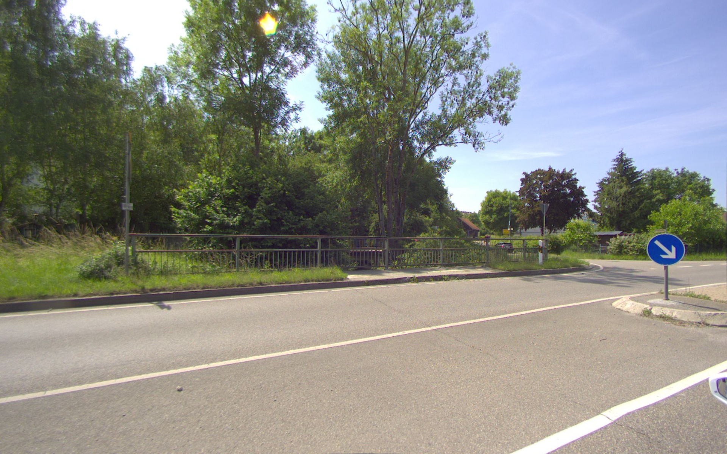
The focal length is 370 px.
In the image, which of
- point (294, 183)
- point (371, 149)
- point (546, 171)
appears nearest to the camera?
point (294, 183)

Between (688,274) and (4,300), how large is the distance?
754 inches

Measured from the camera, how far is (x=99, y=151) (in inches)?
647

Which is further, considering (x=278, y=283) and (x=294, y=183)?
(x=294, y=183)

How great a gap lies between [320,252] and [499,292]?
20.9 feet

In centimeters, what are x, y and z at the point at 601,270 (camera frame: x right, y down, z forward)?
(919, 152, 1454)

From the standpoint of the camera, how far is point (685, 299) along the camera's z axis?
6.96 meters

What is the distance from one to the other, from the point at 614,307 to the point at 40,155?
19.2 m

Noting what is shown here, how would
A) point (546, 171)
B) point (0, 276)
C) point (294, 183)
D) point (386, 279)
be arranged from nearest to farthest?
point (0, 276), point (386, 279), point (294, 183), point (546, 171)

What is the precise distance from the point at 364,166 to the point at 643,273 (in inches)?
598

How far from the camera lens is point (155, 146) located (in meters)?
18.5

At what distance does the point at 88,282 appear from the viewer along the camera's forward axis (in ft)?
23.2

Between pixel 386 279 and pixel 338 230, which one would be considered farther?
pixel 338 230

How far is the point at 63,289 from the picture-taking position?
6595 mm

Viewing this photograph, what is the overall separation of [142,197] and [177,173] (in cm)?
218

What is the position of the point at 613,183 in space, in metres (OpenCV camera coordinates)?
(40.27, -7.27, 60.72)

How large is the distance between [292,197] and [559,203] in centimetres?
5600

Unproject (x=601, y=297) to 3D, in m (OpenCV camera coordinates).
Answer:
(5.08, 1.40, 8.06)

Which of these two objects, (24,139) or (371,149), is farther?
(371,149)

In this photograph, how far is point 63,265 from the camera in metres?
7.95

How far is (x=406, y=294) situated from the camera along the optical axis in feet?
26.7

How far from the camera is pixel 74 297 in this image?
6.45 m

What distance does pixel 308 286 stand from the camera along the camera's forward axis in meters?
8.71
